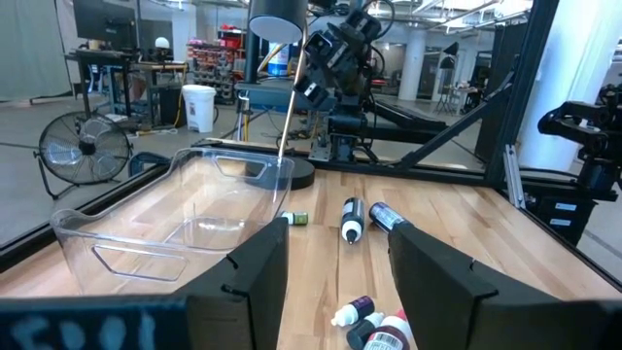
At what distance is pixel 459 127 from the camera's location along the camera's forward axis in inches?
30.04

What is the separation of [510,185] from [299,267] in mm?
554

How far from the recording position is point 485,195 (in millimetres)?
694

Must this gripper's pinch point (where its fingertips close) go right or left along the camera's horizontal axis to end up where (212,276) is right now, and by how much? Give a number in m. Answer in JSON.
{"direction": "left", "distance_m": 0.031}

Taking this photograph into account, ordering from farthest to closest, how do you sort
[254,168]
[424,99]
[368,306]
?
[424,99] → [254,168] → [368,306]

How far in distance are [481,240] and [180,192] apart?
48.6 centimetres

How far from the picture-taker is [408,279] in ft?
0.296

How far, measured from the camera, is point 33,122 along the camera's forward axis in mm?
3142

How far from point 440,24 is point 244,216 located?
4.229 metres

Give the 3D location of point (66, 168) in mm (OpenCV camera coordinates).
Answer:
(-1647, -63, 2073)

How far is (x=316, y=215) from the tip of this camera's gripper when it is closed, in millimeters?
426

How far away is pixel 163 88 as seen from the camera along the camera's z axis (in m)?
3.671

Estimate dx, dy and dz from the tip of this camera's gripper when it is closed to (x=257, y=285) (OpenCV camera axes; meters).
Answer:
(-0.022, 0.003, -0.046)

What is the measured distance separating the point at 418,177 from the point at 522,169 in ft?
0.951

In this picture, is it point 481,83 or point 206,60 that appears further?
point 206,60

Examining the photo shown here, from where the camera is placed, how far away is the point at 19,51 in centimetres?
348.8

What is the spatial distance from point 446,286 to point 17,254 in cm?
43.7

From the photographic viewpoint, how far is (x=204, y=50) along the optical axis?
3.931 metres

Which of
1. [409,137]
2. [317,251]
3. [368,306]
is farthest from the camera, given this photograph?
[409,137]

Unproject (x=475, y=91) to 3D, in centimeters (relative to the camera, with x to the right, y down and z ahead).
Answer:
(188.5, -100.4, 363.6)

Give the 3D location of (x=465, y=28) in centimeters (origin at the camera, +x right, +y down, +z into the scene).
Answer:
(181.2, -179.0, 373.2)

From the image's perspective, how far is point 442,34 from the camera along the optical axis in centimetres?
373.1

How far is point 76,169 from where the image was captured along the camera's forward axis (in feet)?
6.934

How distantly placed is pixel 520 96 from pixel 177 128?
3680 millimetres

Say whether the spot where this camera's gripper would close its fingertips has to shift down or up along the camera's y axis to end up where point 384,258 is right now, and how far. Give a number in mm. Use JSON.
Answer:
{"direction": "down", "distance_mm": 90}

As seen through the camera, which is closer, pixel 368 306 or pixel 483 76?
pixel 368 306

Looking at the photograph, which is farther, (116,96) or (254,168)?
(116,96)
